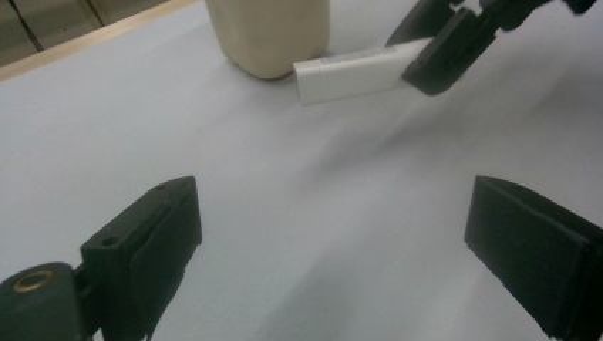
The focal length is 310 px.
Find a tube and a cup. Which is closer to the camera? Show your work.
Tube: pixel (359, 68), depth: about 15.5 cm
Cup: pixel (269, 33), depth: about 22.4 cm
Depths: 15.5 < 22.4
Answer: tube
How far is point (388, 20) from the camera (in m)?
0.310
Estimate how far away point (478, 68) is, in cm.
24.6
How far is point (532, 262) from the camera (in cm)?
7.1
